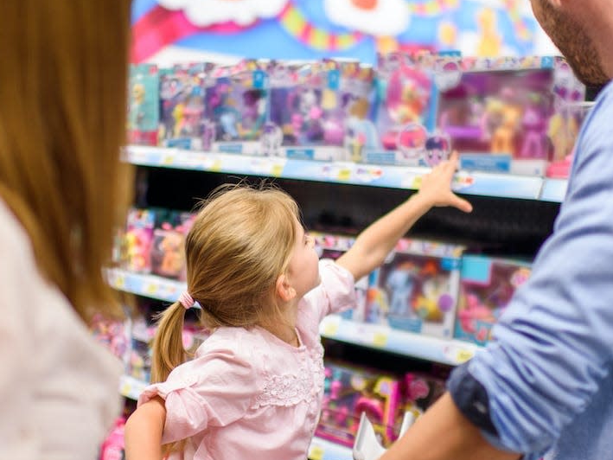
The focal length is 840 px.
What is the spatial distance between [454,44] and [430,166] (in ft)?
19.0

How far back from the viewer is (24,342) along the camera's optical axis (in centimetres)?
63

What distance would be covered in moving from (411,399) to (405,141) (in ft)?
2.44

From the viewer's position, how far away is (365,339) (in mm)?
2224

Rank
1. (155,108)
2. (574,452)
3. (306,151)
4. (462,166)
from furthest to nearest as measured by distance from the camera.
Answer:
(155,108) > (306,151) > (462,166) > (574,452)

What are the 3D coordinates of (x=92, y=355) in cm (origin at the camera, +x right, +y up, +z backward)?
(-19, -11, -74)

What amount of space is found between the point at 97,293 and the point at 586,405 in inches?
24.4

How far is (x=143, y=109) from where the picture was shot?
303cm

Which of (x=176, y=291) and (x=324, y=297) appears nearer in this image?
(x=324, y=297)

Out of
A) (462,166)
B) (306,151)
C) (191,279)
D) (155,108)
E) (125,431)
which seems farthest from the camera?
(155,108)

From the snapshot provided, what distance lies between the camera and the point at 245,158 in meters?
2.49

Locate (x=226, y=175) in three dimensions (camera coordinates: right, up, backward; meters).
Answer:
(-0.29, 0.20, -3.08)

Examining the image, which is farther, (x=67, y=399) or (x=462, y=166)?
(x=462, y=166)

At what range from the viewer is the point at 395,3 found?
23.1ft

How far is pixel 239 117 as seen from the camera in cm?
270

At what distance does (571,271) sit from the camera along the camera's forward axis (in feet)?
3.08

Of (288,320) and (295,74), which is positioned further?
(295,74)

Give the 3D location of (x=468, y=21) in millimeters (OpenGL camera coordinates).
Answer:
(1451, 1878, -7729)

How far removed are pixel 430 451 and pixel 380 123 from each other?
4.81 ft

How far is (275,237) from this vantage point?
1.58 m

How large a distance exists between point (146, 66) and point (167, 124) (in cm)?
28

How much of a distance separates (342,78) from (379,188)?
0.44m

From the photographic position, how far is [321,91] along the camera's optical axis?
2.49m
